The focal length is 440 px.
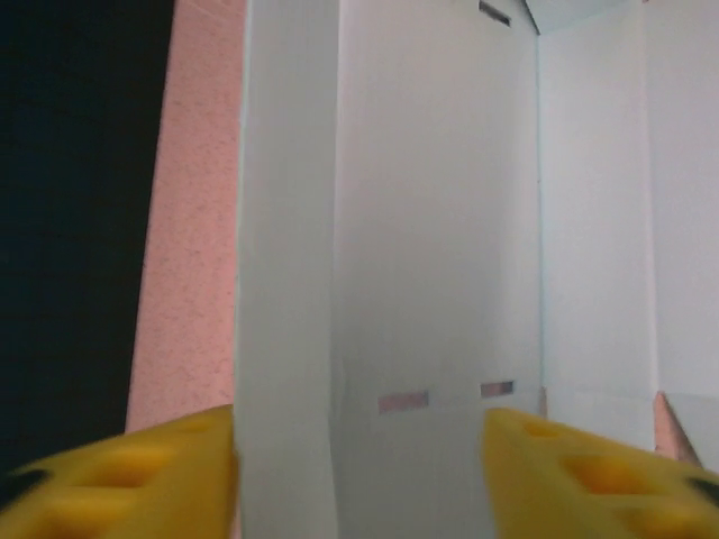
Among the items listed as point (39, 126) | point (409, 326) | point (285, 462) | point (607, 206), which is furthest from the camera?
point (39, 126)

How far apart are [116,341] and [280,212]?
0.431 m

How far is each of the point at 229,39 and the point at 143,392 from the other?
342 millimetres

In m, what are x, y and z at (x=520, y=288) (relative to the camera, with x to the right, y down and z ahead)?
(0.061, 0.007, 0.164)

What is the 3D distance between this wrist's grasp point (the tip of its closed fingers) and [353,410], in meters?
0.013

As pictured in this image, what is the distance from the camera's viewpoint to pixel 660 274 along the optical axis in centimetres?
14.6

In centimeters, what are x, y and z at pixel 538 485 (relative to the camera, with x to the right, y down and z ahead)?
(2.9, 3.4, 6.9)

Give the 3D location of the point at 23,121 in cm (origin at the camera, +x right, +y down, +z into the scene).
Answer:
(-29.4, -12.8, 37.8)

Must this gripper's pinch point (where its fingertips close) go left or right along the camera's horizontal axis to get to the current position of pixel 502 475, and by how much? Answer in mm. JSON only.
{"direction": "right", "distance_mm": 27}

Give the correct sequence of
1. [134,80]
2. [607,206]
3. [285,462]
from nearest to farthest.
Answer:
[285,462]
[607,206]
[134,80]

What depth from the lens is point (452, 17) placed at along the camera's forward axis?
14.9cm

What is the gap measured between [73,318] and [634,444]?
1.494ft

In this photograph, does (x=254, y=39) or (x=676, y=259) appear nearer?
(x=254, y=39)

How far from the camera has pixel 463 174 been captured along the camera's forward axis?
14.9 cm

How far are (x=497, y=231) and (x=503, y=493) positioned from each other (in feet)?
0.312

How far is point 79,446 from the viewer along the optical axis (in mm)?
426

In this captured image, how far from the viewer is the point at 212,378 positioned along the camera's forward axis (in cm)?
34.5

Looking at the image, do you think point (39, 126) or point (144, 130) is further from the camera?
point (144, 130)

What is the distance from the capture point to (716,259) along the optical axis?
13.6 cm

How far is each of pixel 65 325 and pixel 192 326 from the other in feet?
0.464

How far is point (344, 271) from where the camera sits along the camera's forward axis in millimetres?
111

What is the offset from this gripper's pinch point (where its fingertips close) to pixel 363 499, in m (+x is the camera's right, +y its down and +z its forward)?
(0.000, 0.021, 0.012)

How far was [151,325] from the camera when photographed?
1.422 ft

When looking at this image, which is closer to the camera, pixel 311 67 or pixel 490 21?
pixel 311 67

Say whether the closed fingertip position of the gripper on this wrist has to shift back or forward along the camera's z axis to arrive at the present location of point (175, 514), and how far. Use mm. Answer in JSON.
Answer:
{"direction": "back", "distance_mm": 29}

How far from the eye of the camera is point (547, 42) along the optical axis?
0.586ft

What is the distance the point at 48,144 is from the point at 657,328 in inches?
18.63
